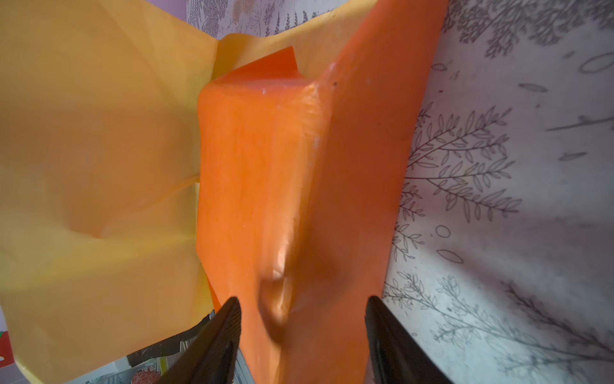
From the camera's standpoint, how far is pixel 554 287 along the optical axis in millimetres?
80

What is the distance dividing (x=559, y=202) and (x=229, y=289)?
6.20 inches

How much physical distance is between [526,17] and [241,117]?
12.1 cm

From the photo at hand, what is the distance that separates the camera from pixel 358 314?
0.116m

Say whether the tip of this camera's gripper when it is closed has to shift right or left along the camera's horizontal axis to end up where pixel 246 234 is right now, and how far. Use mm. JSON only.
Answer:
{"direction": "left", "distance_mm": 28}

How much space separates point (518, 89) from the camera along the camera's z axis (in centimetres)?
8.4

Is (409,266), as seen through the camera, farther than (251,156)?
Yes

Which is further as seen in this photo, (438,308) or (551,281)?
(438,308)

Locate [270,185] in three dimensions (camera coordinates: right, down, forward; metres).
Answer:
(-0.014, -0.001, 0.089)

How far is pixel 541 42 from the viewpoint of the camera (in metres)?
0.079

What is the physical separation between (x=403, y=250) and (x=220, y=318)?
3.93 inches

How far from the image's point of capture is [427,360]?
6.1cm

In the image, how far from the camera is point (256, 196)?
99 millimetres

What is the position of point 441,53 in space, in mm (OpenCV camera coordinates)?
(67, -60, 104)

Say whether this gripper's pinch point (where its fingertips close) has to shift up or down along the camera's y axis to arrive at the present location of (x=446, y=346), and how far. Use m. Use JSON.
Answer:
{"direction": "down", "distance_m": 0.025}

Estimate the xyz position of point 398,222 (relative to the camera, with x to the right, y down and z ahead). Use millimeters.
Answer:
(55, 19, 126)

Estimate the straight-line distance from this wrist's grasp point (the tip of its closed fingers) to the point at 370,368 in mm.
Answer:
88

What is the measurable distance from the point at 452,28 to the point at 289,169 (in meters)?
0.100

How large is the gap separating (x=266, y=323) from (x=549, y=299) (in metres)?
0.111

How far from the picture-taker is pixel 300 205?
0.077m

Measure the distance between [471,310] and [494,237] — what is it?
0.035 m

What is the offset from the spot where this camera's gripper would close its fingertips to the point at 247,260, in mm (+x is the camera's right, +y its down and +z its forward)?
(-27, -16, 15)

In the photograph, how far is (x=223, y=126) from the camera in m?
0.132

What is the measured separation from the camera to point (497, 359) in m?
0.094
